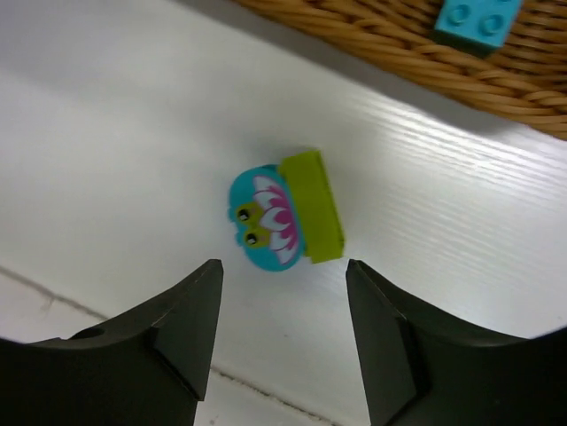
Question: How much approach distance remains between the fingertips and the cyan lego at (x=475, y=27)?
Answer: Approximately 9.4 cm.

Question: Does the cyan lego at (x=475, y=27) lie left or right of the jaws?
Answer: Right.

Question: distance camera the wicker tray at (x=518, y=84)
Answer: Approximately 14.1 cm.

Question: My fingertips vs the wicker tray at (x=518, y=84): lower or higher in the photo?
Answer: Lower.

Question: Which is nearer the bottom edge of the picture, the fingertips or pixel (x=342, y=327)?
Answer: Pixel (x=342, y=327).

